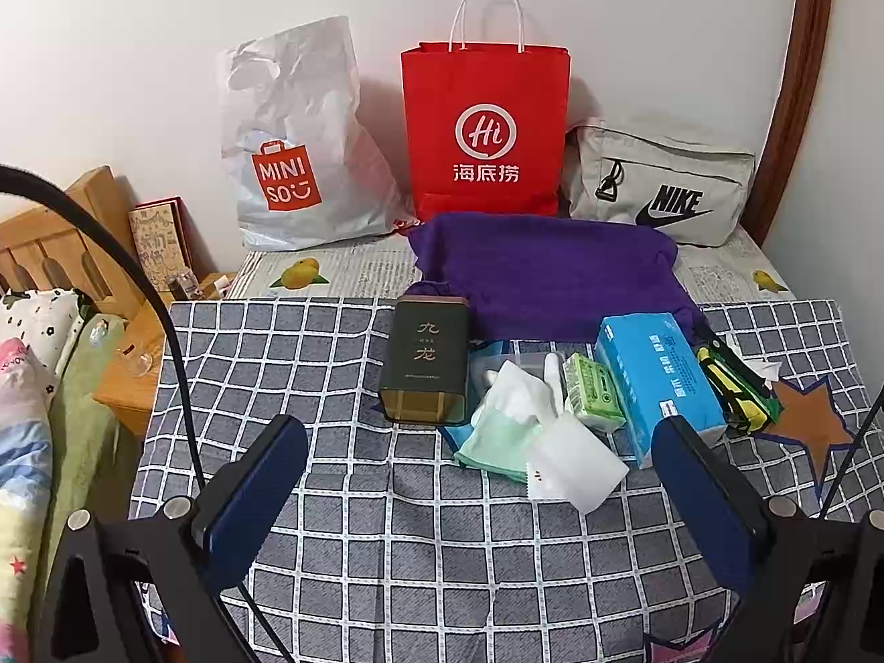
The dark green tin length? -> The object referred to as the dark green tin is roughly 132 mm long.
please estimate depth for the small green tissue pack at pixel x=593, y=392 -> Measured from the camera, the small green tissue pack at pixel x=593, y=392 is 375 mm away.
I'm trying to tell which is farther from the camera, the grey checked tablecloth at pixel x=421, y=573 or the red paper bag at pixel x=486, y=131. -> Out of the grey checked tablecloth and the red paper bag at pixel x=486, y=131, the one further from the camera is the red paper bag.
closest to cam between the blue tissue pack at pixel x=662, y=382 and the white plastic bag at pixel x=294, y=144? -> From the camera's viewpoint, the closer of the blue tissue pack at pixel x=662, y=382 and the white plastic bag at pixel x=294, y=144 is the blue tissue pack.
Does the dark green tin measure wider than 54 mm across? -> Yes
